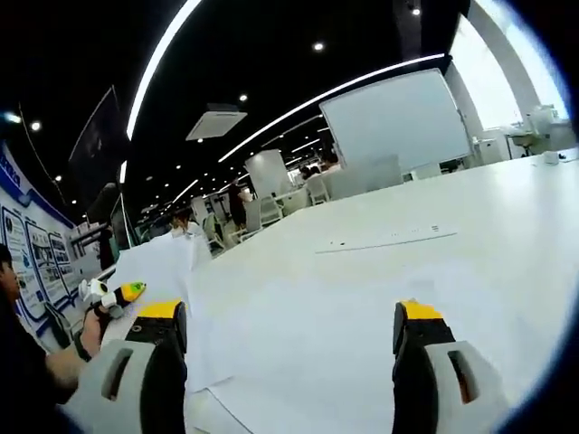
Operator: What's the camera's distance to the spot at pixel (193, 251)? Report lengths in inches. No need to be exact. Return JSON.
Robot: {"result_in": 11}
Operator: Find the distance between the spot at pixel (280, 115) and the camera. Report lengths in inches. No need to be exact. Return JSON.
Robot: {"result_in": 157}
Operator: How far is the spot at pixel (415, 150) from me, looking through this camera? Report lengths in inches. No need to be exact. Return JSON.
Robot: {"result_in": 36}
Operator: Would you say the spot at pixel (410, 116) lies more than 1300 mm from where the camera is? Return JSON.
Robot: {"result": false}
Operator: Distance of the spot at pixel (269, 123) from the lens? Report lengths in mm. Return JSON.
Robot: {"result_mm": 4162}
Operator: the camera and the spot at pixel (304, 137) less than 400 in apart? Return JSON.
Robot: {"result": true}
